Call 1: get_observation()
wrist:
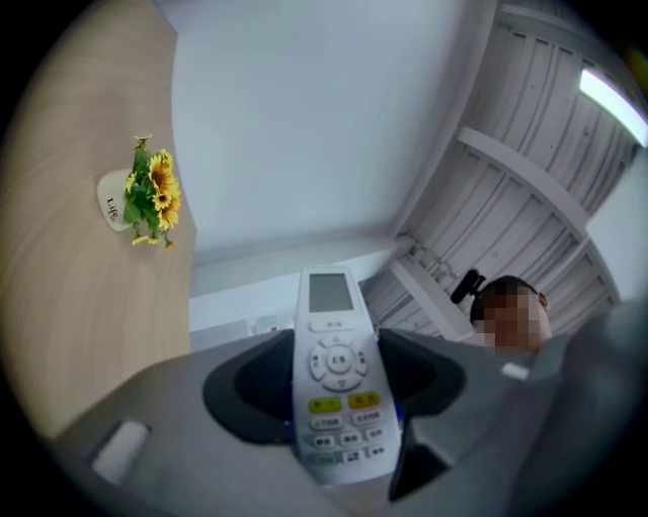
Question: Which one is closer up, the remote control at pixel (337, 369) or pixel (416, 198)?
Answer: Between the remote control at pixel (337, 369) and pixel (416, 198), the one more in the foreground is the remote control at pixel (337, 369).

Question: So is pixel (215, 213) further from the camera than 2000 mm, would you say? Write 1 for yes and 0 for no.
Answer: 0

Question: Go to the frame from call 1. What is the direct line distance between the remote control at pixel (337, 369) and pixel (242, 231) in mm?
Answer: In the real scene, the remote control at pixel (337, 369) and pixel (242, 231) are separated by 1002 mm, point to point.

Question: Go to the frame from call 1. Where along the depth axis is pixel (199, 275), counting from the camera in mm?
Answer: The range from the camera to pixel (199, 275) is 843 mm.

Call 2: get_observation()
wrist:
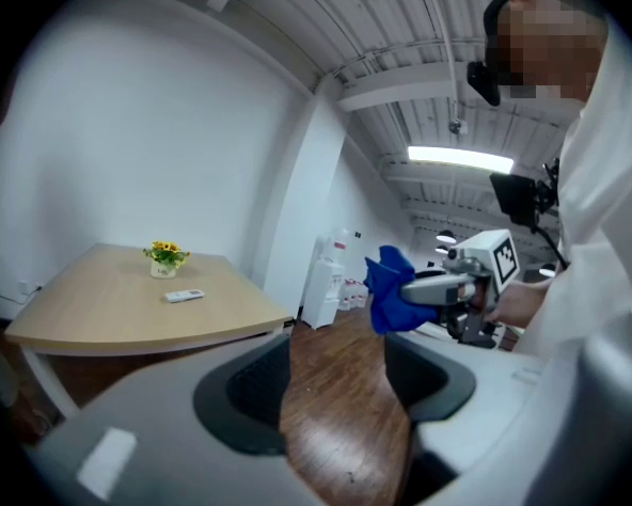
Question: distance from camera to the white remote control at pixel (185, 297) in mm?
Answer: Looking through the camera, the white remote control at pixel (185, 297) is about 520 mm away.

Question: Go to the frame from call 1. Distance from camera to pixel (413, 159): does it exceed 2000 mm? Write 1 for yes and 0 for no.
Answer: 0

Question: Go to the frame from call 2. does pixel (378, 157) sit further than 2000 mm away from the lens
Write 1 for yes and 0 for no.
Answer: 1

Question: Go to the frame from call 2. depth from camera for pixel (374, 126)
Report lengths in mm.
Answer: From where the picture was taken, pixel (374, 126) is about 2018 mm away.

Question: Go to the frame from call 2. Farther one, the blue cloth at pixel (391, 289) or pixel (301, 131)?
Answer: In terms of distance to the camera, between the blue cloth at pixel (391, 289) and pixel (301, 131) the larger belongs to pixel (301, 131).

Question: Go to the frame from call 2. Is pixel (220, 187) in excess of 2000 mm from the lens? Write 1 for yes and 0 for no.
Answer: 0

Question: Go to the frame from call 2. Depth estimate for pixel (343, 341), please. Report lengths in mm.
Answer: Pixel (343, 341) appears at a camera distance of 1955 mm.

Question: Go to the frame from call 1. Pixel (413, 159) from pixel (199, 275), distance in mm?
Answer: The vector from pixel (413, 159) to pixel (199, 275) has a length of 1906 mm.

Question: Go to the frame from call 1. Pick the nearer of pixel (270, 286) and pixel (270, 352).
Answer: Of pixel (270, 286) and pixel (270, 352), the one in front from the camera's view is pixel (270, 352).

